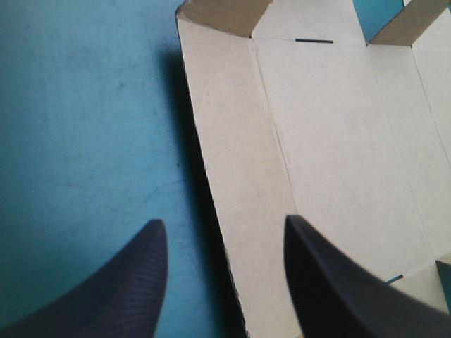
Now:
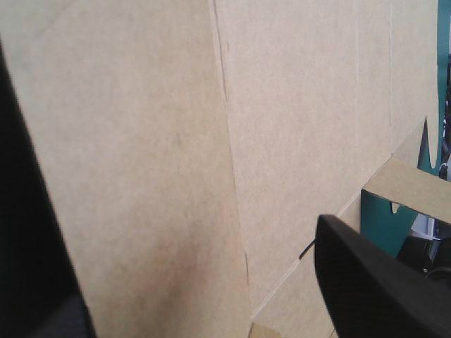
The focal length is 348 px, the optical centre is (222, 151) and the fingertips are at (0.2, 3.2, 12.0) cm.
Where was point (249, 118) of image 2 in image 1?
[307, 194]
